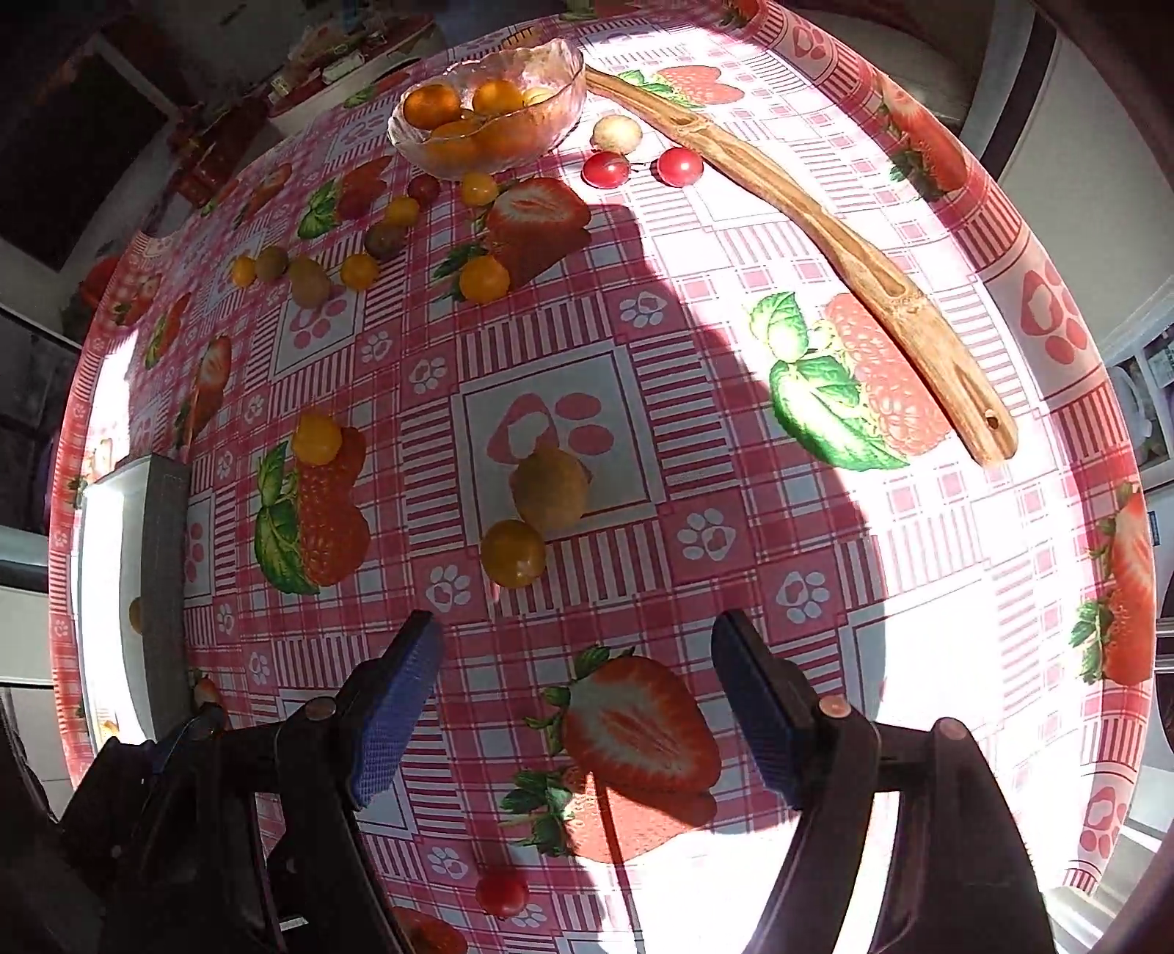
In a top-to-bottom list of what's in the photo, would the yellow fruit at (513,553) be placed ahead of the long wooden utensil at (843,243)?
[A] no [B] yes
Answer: A
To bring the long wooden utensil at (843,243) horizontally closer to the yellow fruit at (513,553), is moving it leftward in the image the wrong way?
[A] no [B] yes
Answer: A
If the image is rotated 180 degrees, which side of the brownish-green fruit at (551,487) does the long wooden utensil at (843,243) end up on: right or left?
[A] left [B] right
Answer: A
